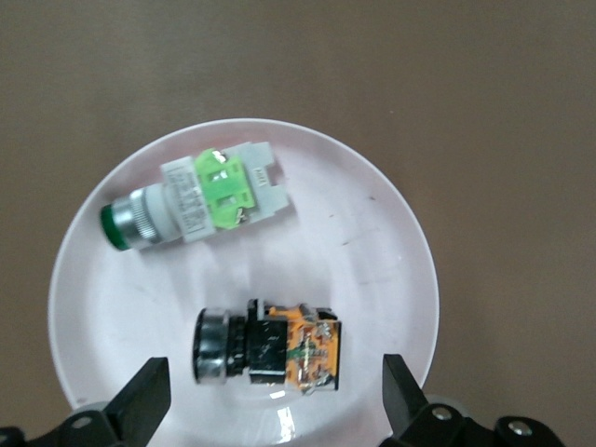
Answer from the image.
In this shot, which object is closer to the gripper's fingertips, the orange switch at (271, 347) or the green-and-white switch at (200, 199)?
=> orange switch
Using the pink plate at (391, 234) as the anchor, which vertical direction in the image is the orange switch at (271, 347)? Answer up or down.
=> down
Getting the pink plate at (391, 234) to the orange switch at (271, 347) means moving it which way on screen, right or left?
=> left
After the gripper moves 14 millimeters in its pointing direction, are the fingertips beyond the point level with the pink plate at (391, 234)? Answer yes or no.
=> no
